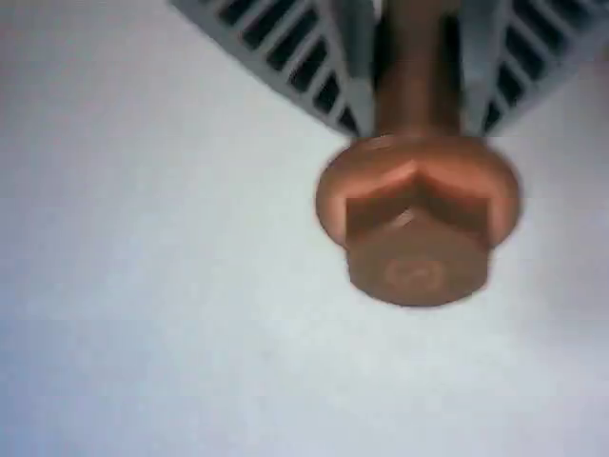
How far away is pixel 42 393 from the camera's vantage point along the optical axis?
0.615 feet

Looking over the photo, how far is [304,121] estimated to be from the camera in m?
0.154

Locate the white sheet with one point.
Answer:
(143, 286)

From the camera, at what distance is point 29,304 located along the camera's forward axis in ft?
0.554

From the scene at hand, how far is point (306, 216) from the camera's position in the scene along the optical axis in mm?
171

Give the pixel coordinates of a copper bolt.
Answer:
(419, 225)
